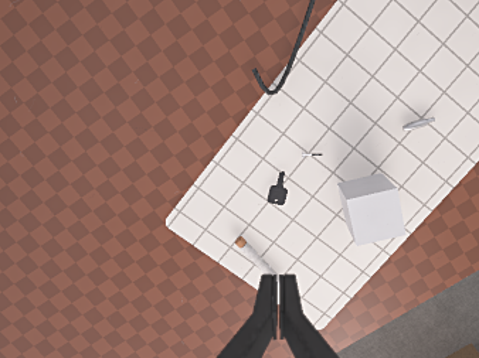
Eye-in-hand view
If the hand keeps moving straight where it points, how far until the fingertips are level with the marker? 24.7 cm
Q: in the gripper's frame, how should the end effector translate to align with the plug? right: 15.9 cm, up: 3.0 cm
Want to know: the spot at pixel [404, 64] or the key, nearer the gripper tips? the key
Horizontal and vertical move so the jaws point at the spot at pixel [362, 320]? right: 10.9 cm, down: 23.8 cm
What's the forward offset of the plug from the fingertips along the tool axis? 25.5 cm
